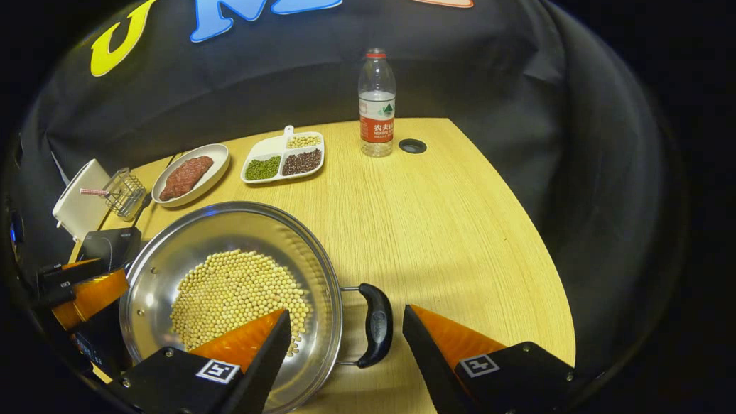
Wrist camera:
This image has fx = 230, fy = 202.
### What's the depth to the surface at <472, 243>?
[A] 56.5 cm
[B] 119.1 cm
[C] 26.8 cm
C

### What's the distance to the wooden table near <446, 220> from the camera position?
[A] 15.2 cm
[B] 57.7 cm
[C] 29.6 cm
C

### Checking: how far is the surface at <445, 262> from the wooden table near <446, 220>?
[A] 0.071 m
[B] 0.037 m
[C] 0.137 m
A

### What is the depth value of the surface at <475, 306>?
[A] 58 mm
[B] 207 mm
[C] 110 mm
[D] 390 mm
B

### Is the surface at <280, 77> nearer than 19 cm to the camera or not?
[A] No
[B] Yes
A

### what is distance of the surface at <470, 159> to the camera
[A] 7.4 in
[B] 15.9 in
B

